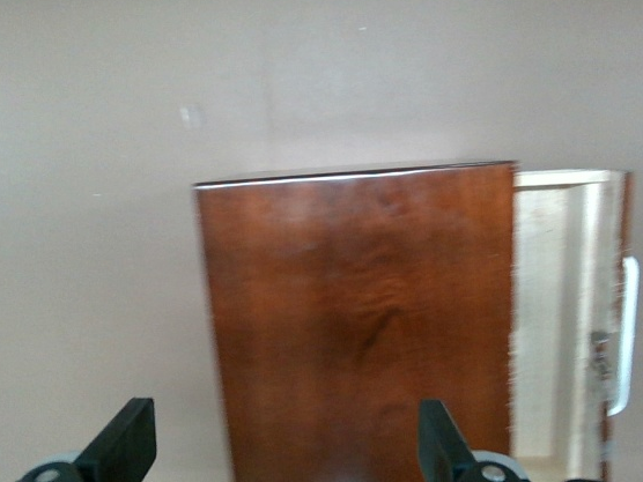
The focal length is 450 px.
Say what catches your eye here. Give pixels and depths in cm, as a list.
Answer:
- box (357, 333): 38.0 cm

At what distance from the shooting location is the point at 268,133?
21.92 inches

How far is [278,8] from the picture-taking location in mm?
529

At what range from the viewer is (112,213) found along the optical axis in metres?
0.583

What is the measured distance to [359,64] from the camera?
0.537 m

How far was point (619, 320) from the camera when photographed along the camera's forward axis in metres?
0.401

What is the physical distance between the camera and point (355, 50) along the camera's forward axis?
53.4cm

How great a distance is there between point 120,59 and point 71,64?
6.4cm

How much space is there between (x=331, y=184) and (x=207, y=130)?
0.878 feet

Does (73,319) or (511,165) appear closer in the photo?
(511,165)

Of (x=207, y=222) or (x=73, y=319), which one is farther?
(x=73, y=319)

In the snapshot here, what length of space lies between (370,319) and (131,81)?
420 millimetres

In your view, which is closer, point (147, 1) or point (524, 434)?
point (524, 434)

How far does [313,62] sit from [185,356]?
0.423 m

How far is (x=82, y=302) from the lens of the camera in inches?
23.93

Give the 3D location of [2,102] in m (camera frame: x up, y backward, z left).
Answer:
(0.177, -0.562, 0.406)

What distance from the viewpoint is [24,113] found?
0.563 m

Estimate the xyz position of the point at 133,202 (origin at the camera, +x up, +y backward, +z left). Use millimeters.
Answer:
(50, -580, 245)
